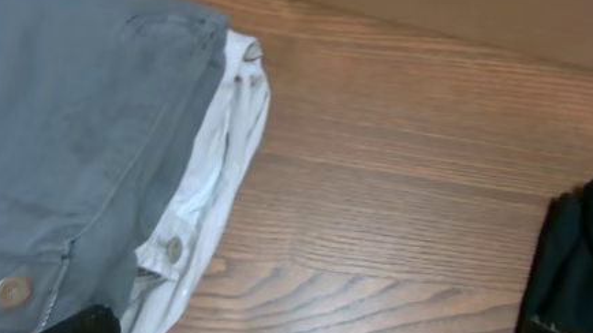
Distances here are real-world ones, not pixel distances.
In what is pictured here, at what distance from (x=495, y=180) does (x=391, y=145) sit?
0.10 m

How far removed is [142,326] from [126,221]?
0.08 metres

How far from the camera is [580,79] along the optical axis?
46.5 cm

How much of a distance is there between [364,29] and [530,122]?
190 millimetres

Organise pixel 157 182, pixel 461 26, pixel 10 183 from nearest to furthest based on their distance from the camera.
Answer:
1. pixel 10 183
2. pixel 157 182
3. pixel 461 26

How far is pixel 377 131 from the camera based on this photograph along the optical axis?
1.288 feet

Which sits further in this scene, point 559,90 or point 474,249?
point 559,90

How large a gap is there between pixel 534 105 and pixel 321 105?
226mm

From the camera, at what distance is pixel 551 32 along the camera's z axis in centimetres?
42.9

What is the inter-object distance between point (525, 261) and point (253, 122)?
10.20 inches

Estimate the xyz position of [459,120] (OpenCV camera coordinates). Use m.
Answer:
(0.155, -0.044, 0.414)

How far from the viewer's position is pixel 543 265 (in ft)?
1.21

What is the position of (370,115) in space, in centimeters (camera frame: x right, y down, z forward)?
(6.7, -4.6, 39.8)

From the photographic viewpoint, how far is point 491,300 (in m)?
0.35

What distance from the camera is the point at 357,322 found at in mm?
325

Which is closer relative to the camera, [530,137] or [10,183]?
[10,183]

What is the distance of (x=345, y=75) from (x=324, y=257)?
170mm

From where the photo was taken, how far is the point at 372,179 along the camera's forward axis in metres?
0.37

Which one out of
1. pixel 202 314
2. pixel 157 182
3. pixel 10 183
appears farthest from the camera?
pixel 202 314

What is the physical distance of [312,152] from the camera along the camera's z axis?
1.224ft

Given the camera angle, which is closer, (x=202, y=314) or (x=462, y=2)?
(x=202, y=314)

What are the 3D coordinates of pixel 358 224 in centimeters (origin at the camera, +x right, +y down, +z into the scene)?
(5.0, 4.7, 35.5)

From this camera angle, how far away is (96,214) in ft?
0.77
